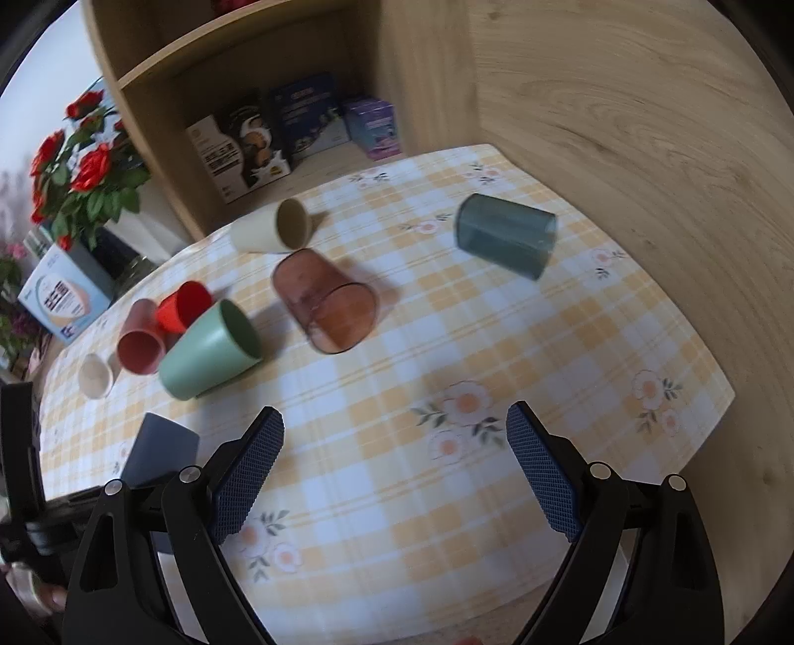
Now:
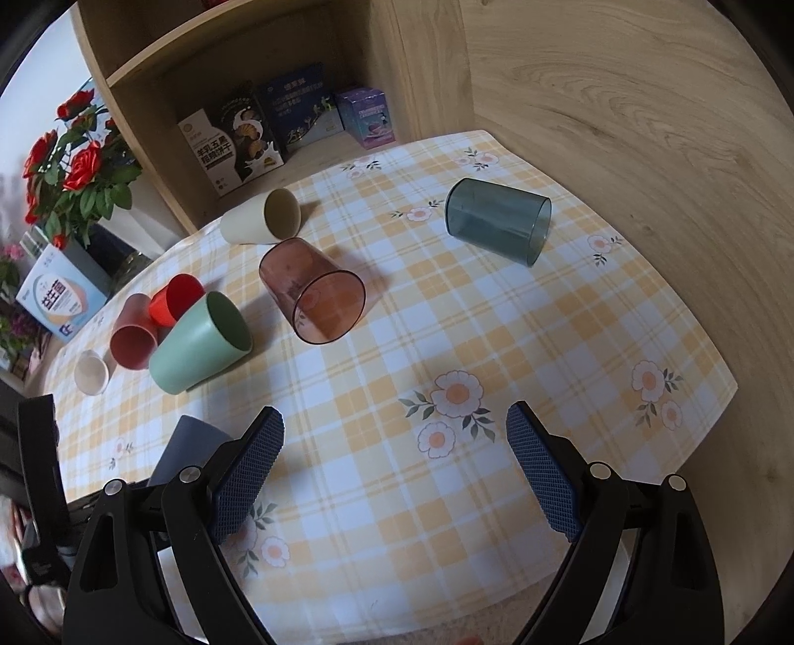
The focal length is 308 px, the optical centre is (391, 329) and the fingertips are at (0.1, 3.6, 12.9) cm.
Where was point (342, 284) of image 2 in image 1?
[353, 295]
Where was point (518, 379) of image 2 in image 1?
[525, 387]
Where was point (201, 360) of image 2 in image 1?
[212, 368]
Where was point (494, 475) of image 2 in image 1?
[502, 480]
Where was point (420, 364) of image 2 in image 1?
[431, 375]
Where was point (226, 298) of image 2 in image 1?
[236, 306]
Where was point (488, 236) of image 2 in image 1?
[495, 250]
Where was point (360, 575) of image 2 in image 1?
[372, 579]
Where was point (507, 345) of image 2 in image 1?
[515, 355]
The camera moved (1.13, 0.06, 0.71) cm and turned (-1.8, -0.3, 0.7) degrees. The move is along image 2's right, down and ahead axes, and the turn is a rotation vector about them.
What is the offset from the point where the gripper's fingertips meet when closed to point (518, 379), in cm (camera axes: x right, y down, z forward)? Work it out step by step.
Match in image 1: (525, 387)
Lens distortion: small
With the camera's turn undone = (525, 387) rotated by (1.8, 0.3, -0.7) degrees = (527, 376)
Disparity in x = 527 - 518 = 9 px, too small to triangulate
Depth by eye ~ 21.9 cm
Right of the camera ~ 9.7 cm
Down from the camera ~ 3.8 cm
Offset = (right, down, depth) - fingertips = (9.7, 3.8, 21.9) - (0.1, 3.6, 12.9) = (9.6, 0.2, 9.0) cm
Would the fingertips close on that exact spot? no
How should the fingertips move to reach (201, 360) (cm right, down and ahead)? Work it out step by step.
Match in image 1: (212, 368)
Lens distortion: too large to triangulate
Depth by eye ~ 23.9 cm
Right of the camera ~ -17.2 cm
Down from the camera ~ 2.8 cm
Offset = (right, down, depth) - fingertips = (-17.2, 2.8, 23.9) - (0.1, 3.6, 12.9) = (-17.3, -0.8, 11.0) cm
Would the fingertips close on that exact spot? no
